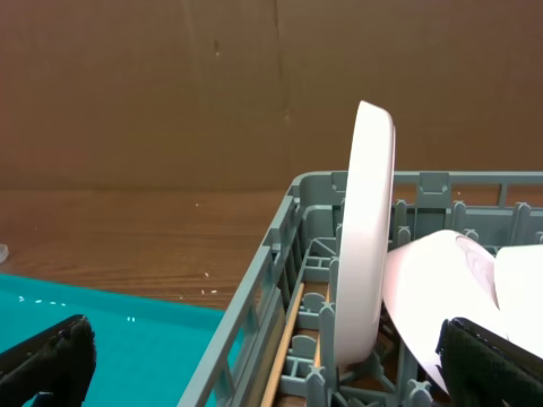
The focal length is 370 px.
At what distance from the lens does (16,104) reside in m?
0.720

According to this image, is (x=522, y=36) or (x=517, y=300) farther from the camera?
(x=522, y=36)

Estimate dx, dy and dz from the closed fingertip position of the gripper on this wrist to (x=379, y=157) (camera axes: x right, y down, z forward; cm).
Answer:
(5.7, -5.8, 9.4)

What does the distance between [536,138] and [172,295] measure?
21.26 inches

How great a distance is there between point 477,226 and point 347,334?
0.271 metres

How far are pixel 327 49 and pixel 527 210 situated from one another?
33.7 centimetres

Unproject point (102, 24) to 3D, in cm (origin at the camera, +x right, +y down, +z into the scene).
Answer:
(-28.2, -29.9, 60.3)

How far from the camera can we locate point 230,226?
55.0 cm

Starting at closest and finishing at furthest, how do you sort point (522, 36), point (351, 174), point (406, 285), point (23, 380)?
point (23, 380)
point (351, 174)
point (406, 285)
point (522, 36)

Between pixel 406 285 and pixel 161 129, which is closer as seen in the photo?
pixel 406 285

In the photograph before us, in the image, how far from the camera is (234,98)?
1.981 ft

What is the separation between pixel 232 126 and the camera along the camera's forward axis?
0.626 m

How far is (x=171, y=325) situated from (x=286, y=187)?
1.140 feet

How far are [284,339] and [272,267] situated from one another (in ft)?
0.209

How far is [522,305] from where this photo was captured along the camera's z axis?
0.190 m

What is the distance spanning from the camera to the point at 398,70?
0.528 meters

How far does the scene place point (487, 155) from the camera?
54.9cm

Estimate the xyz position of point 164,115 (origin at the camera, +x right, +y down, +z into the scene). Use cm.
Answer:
(-19.0, -15.6, 64.9)

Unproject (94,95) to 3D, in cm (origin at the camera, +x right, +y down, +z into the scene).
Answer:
(-32.5, -19.9, 66.6)

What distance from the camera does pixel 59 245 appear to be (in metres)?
0.549

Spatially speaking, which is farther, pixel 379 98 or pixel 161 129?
pixel 161 129

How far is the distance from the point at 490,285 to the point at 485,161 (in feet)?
1.347

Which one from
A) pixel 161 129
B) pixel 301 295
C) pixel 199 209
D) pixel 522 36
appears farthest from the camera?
pixel 161 129

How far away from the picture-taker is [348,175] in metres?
0.187

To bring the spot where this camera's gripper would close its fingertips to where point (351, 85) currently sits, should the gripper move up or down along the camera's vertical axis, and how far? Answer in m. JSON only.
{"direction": "up", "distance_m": 0.212}

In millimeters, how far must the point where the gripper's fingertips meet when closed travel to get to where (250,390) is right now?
168

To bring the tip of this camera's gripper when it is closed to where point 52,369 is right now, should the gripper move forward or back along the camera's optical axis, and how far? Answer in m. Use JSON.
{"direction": "back", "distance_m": 0.018}
